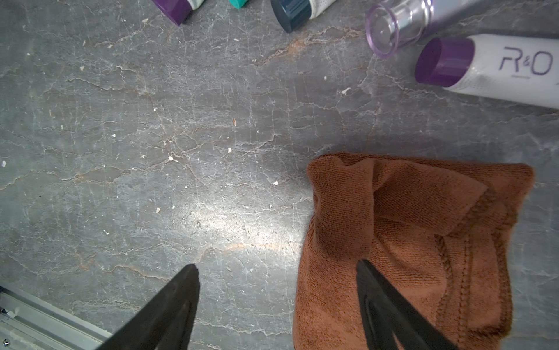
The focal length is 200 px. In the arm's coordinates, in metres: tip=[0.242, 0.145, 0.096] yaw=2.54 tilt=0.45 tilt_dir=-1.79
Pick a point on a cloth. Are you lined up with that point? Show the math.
Cloth: at (408, 227)
Where the gripper would land: (293, 225)
Offset right in the image: about 0.083 m
Offset up in the image: about 0.013 m
Image right, in the arm's axes = (cos(yaw), sin(yaw)) = (cos(2.54), sin(2.54)) = (-0.824, 0.566)
Image up, in the arm's axes = (-sin(yaw), cos(yaw)) = (-0.566, -0.824)
Move = offset right * image right + offset up * image up = 0.083 * (-0.824, 0.566) + 0.013 * (-0.566, -0.824) = (-0.076, 0.036) m
New position = tip + move = (0.242, 0.145) + (-0.076, 0.036) = (0.166, 0.181) m
Length of the move = sqrt((-0.076)^2 + 0.036^2) = 0.084 m
Lined up (within 0.02 m)? 0.084 >= 0.02, so no
